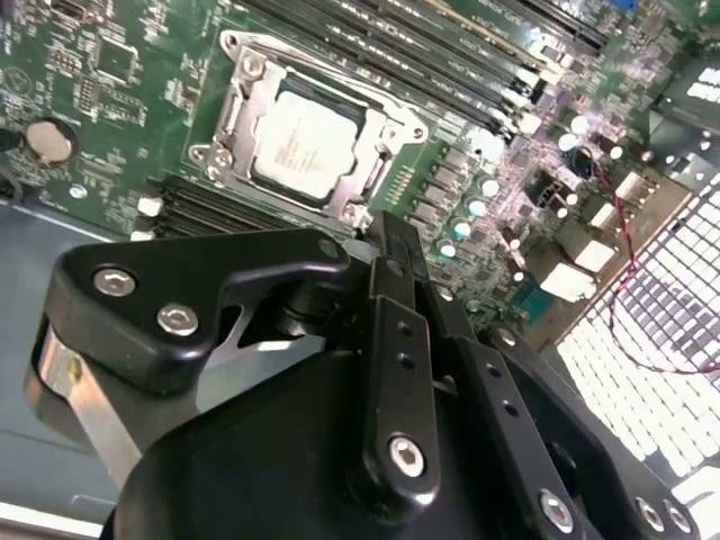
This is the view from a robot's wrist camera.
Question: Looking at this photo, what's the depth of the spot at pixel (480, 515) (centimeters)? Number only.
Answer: 6.7

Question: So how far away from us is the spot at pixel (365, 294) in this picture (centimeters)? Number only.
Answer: 10.8

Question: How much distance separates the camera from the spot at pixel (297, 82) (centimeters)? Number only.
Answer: 19.9

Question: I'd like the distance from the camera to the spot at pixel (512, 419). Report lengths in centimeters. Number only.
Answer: 8.0

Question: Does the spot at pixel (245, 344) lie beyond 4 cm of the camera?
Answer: Yes.

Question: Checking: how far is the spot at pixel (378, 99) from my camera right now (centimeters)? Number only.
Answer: 20.6

